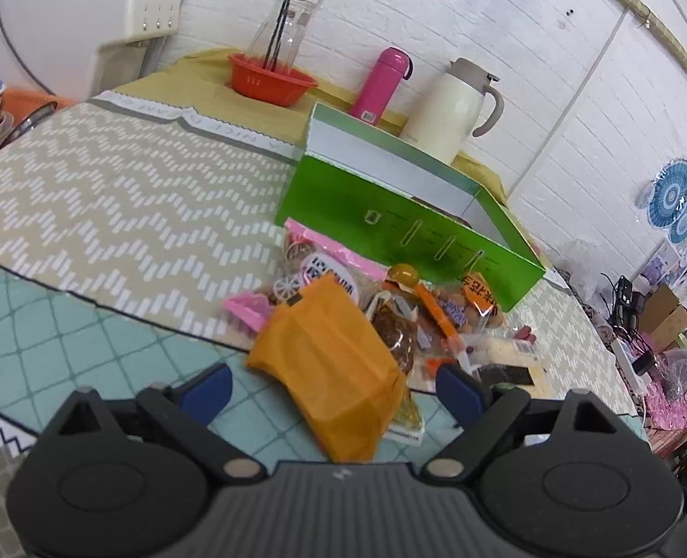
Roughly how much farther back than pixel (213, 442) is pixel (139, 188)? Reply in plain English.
Roughly 6.9 in.

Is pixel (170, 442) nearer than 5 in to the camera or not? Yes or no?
yes

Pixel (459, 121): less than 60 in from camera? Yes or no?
yes

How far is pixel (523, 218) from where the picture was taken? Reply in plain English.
Looks like 36.4 in.

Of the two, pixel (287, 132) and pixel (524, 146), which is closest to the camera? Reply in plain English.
Pixel (287, 132).

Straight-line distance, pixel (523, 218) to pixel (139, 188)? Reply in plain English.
38.9 in

